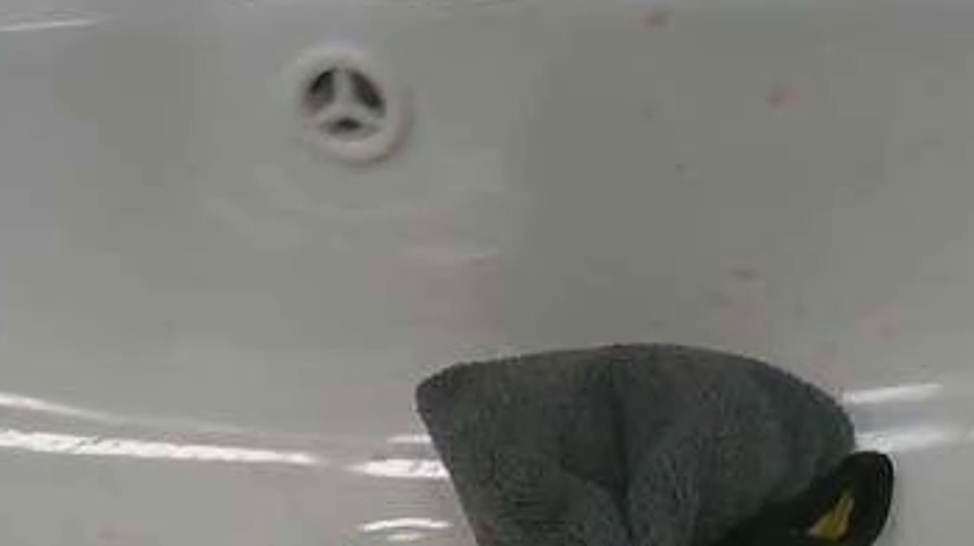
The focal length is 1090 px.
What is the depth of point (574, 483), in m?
0.203
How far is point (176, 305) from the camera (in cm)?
27.4
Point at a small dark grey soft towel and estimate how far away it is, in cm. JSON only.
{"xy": [608, 461], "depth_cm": 20.5}
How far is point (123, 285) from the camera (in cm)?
27.2
